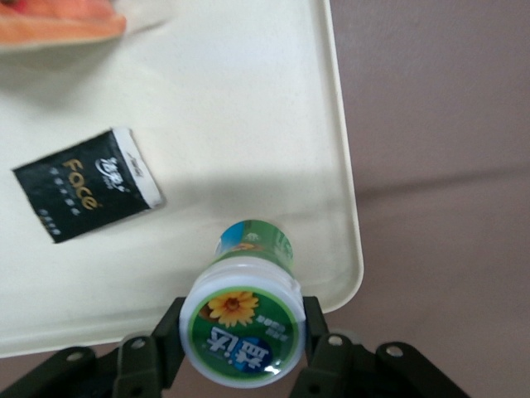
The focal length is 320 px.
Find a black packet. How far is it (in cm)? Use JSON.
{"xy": [96, 182], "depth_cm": 20.6}
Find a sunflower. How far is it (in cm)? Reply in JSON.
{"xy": [233, 307], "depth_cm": 12.7}
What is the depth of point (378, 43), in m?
0.195
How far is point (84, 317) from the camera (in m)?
0.255
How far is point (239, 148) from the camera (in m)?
0.214
